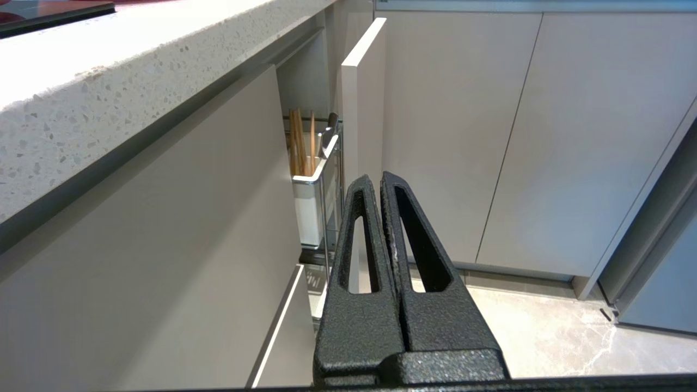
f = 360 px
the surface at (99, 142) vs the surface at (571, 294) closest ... The surface at (99, 142).
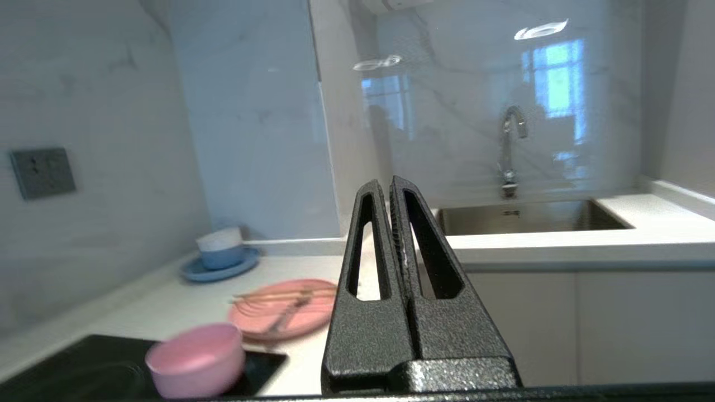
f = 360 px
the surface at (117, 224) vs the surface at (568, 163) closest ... The surface at (117, 224).
